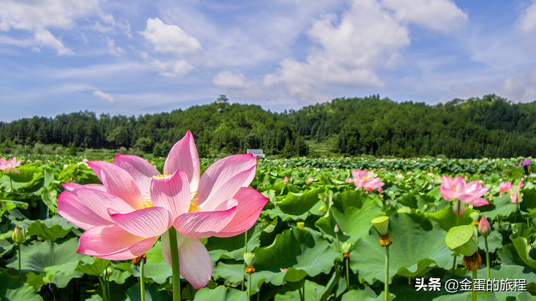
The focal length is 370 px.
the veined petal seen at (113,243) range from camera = 456mm
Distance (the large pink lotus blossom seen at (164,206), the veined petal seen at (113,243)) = 79mm
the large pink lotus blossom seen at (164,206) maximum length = 256mm
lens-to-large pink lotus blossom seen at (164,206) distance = 449mm
